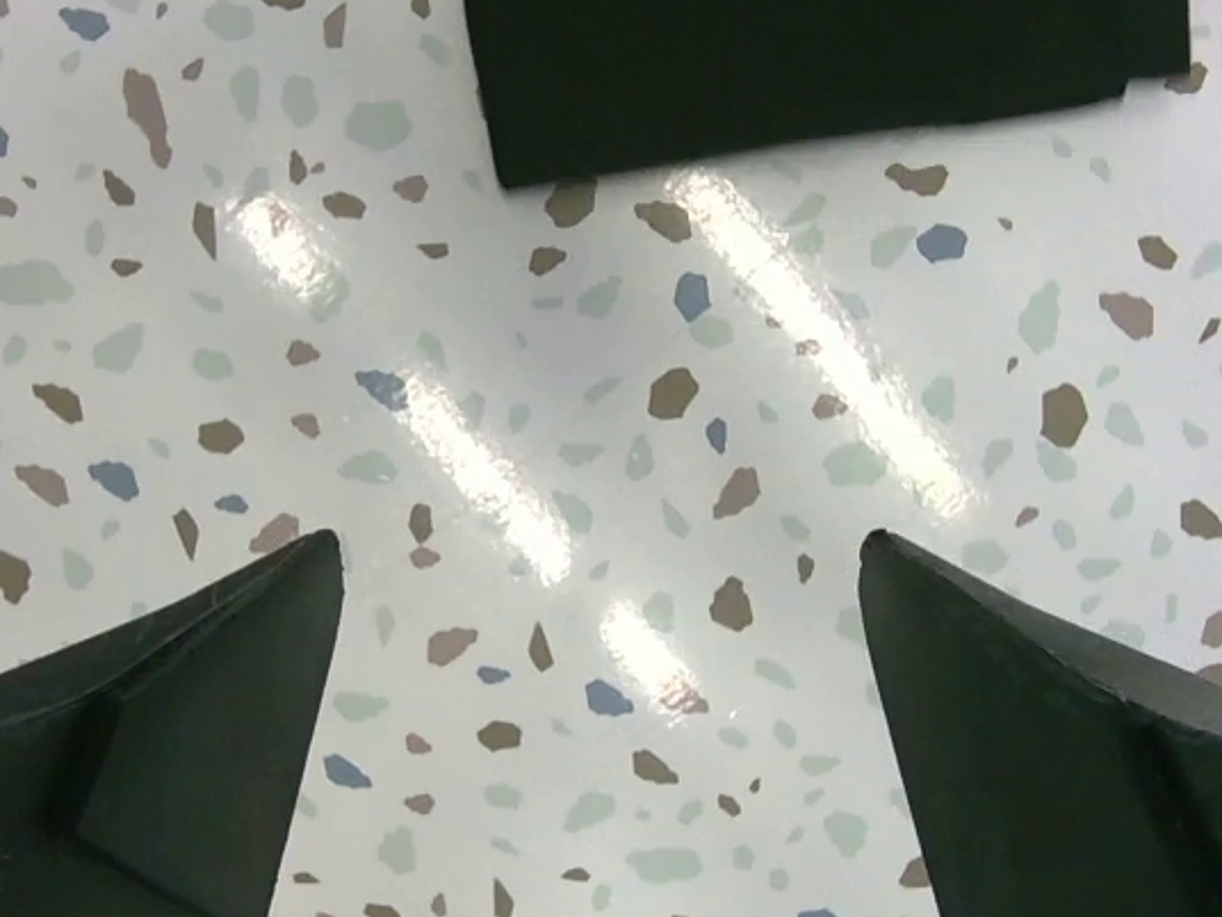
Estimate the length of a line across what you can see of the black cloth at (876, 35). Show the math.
Real size ≈ 21.7 cm
Edge pixels: (470, 35), (1188, 35)
Size in the image = 1188 - 470 = 718 px
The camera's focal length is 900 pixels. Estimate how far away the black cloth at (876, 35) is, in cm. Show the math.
Distance = focal length · real size / size in the image = 900 · 21.7 / 718 = 27.2 cm
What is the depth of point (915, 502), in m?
0.30
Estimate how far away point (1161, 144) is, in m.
0.28
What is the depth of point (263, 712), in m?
0.11
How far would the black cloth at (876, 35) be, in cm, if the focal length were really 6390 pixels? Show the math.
Distance = focal length · real size / size in the image = 6390 · 21.7 / 718 = 193.1 cm
